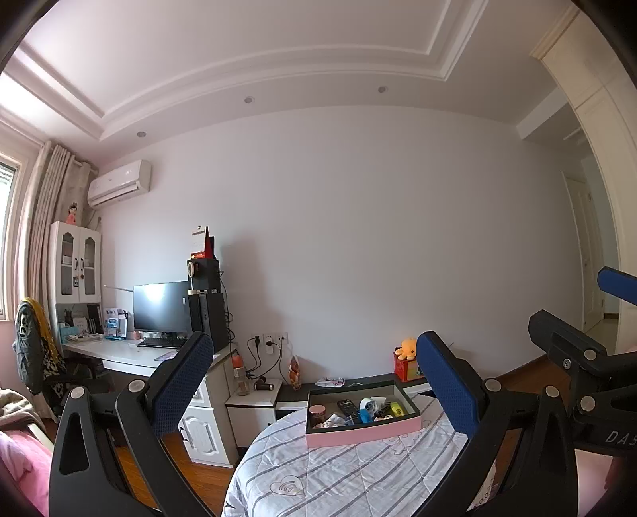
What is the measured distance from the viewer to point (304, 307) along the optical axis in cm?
164.0

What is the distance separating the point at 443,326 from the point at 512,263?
928mm

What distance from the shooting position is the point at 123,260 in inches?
68.15

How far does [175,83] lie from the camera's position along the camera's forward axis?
1.29 m

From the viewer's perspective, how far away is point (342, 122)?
1.82m

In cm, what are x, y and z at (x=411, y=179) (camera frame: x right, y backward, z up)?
(77.8, -174.2, 64.5)

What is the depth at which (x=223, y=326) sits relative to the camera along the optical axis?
1498 millimetres

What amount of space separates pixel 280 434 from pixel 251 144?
77.43 inches

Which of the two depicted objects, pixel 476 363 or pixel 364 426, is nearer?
pixel 364 426

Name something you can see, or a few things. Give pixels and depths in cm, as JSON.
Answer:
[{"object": "black remote control", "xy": [348, 410], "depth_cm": 60.1}, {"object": "orange plush", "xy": [406, 348], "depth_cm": 142.0}, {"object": "pink-sided tray", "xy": [360, 436], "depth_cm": 46.0}, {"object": "copper-lidded jar", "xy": [317, 412], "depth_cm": 55.6}, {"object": "red box", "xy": [408, 368], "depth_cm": 136.6}]

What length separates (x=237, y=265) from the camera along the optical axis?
5.528ft

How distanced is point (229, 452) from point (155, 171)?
7.636ft

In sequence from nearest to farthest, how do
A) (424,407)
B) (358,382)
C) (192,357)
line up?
(192,357) → (424,407) → (358,382)

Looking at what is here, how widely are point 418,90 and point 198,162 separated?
77.78 inches

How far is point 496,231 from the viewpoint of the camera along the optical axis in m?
1.68

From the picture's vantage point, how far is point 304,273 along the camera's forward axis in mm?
1668

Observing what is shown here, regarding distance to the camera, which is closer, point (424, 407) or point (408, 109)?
point (424, 407)

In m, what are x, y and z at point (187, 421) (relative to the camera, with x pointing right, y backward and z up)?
(-0.712, -1.043, -0.913)
